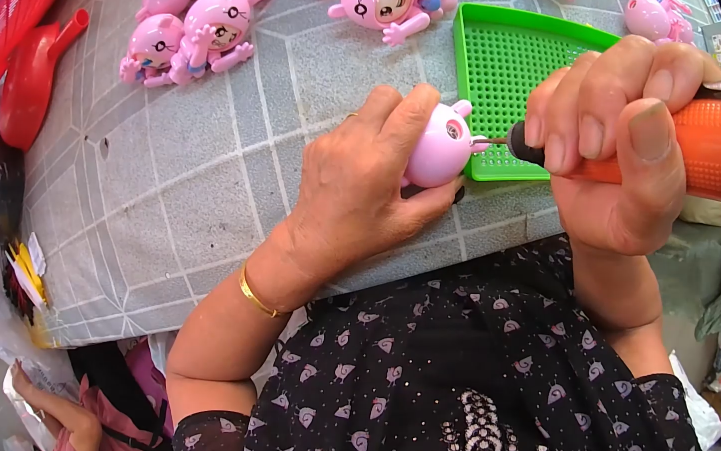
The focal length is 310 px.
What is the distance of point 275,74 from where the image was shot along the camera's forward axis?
0.233 metres

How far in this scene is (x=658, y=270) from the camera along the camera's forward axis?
1.228 feet

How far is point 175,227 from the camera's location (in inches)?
10.45

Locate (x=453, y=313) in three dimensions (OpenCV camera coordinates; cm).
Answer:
(7.1, 6.9, 22.5)

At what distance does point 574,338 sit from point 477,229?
0.124m

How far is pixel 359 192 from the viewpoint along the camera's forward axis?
172 mm

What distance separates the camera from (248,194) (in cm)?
25.6

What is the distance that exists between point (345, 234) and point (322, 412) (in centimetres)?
10.9

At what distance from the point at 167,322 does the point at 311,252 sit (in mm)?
227

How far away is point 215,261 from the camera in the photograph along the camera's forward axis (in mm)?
269

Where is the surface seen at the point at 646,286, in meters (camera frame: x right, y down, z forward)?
(0.223, 0.048, 0.161)

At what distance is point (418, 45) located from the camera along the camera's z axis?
22.3 centimetres

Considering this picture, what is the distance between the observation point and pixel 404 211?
0.194m

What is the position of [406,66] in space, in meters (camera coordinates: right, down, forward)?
(0.034, -0.131, 0.228)

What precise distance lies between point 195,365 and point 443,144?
0.869 feet

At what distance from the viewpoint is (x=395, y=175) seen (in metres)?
0.173
